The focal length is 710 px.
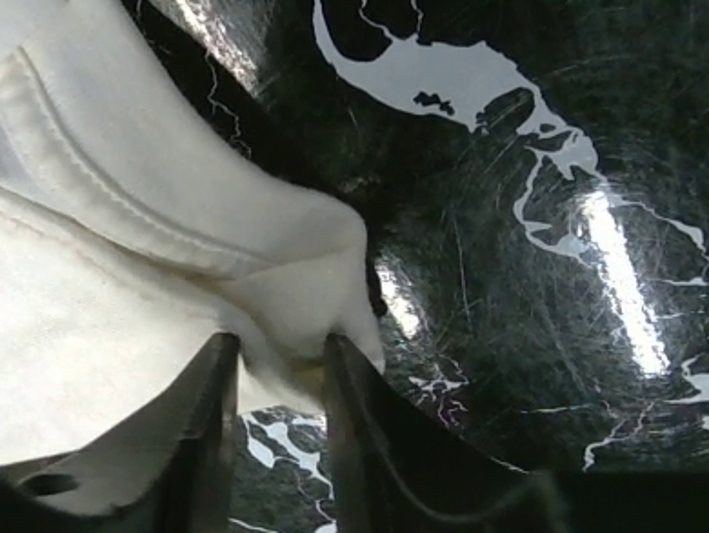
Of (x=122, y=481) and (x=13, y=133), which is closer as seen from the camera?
(x=122, y=481)

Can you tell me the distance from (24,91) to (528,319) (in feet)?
0.348

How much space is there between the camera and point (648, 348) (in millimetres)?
156

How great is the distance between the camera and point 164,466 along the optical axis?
8.0 centimetres

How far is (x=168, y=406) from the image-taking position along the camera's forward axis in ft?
0.334

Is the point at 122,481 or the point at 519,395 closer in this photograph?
the point at 122,481

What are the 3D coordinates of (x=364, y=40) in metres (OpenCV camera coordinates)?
(0.001, -0.034, 0.108)

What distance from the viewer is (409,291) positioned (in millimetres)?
148

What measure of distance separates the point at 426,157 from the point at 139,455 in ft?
0.226

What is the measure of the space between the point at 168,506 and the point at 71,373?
0.378 ft

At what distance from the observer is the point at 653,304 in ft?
0.479

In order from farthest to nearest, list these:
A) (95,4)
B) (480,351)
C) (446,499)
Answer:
1. (480,351)
2. (95,4)
3. (446,499)

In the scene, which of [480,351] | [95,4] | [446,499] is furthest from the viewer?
[480,351]

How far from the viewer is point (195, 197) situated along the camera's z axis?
0.127 m

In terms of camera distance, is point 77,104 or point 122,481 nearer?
point 122,481

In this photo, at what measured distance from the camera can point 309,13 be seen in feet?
0.347

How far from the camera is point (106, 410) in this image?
0.593ft

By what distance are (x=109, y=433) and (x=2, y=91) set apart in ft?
0.196

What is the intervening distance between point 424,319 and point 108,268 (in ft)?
0.219

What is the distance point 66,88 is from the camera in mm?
111

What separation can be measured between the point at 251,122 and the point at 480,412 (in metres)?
0.096

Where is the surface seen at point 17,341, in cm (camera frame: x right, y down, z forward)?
(-8.0, 1.8, 16.1)

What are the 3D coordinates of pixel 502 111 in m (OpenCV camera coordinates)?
(0.023, -0.025, 0.116)
